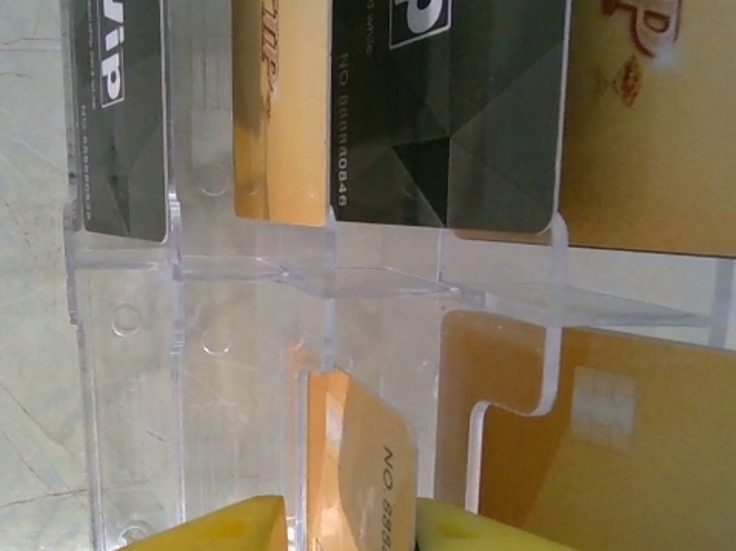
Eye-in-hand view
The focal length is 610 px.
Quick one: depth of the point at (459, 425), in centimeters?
9.9 cm
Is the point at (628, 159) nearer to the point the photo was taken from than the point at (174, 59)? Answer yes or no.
yes
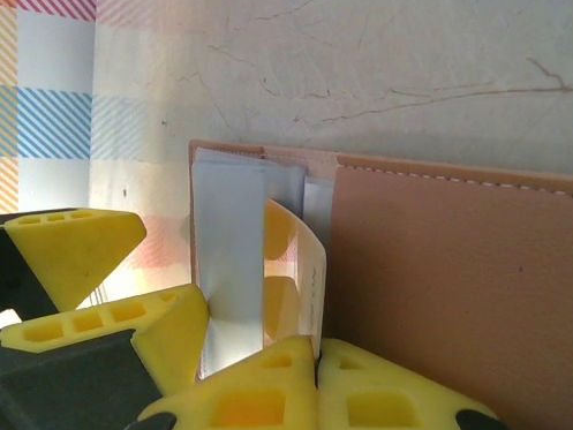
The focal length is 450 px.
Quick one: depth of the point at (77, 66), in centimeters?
54.9 cm
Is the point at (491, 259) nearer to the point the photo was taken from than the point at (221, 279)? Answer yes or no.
yes
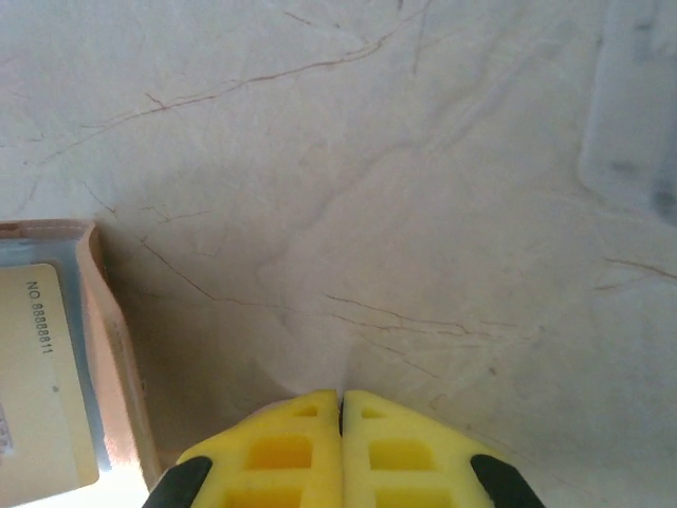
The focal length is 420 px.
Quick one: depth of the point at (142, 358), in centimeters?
13.6 cm
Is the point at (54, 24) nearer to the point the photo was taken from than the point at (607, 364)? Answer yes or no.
no
